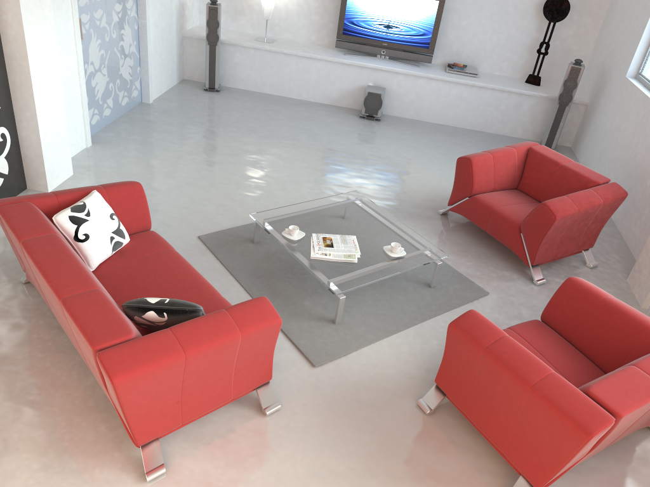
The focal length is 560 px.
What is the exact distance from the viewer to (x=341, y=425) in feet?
10.5

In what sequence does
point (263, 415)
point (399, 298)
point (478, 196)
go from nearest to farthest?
1. point (263, 415)
2. point (399, 298)
3. point (478, 196)

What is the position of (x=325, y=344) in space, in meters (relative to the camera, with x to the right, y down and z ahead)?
(0.00, 0.67, 3.72)

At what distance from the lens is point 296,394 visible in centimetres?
334

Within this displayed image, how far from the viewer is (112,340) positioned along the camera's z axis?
2502 millimetres

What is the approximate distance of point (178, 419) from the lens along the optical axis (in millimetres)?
2842

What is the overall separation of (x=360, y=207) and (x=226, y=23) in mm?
4760

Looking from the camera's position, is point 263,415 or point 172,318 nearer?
point 172,318

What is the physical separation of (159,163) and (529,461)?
436 cm

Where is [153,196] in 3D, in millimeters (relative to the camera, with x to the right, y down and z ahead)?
(-1557, -423, 5106)

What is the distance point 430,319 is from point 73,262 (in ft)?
7.96

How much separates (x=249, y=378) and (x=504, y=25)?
21.3ft

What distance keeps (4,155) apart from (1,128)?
23cm

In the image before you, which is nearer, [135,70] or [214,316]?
[214,316]

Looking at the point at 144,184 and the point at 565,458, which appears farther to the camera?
the point at 144,184

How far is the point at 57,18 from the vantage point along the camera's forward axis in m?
4.91

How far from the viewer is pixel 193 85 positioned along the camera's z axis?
7.87 meters

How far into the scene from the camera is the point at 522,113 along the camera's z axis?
757cm

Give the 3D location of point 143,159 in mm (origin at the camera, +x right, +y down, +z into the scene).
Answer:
(-1849, -855, 5722)

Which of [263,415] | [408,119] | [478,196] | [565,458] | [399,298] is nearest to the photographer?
[565,458]

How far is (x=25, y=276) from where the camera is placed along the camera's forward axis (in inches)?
155

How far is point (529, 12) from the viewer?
294 inches

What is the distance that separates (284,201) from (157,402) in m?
2.94
